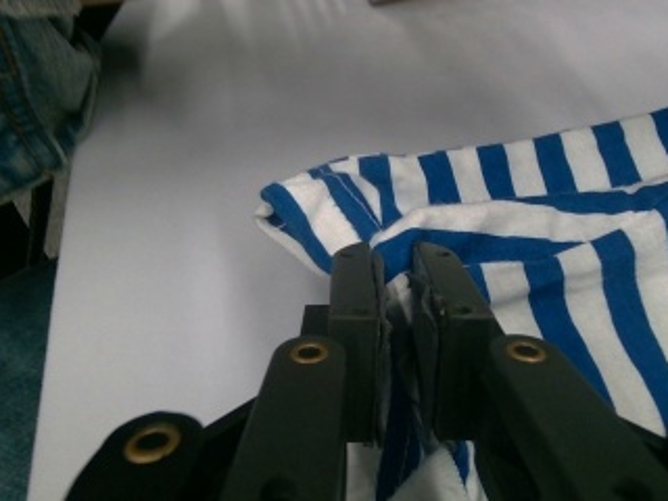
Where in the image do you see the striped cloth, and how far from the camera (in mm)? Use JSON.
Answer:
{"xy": [618, 228], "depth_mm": 146}

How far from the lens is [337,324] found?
7.4 centimetres

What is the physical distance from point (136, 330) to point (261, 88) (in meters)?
0.11

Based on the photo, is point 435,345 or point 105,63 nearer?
point 435,345

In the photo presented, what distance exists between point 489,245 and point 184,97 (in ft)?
0.47

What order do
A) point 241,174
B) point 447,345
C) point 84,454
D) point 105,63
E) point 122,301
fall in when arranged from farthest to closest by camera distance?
point 105,63, point 241,174, point 122,301, point 84,454, point 447,345

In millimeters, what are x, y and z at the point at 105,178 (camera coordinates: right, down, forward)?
(-88, -28, 178)

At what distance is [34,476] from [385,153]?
146 millimetres

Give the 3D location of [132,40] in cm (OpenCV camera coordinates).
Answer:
(-9.7, -10.2, 22.3)

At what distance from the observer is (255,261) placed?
0.503 feet

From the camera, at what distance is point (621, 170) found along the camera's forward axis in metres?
0.17

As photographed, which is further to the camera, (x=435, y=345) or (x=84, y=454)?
(x=84, y=454)

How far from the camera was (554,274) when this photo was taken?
13.9 centimetres

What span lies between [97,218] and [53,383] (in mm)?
60

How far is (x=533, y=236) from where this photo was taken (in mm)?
146

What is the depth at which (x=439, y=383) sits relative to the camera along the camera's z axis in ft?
0.25

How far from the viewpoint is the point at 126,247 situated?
0.524ft

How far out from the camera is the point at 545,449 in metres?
0.05
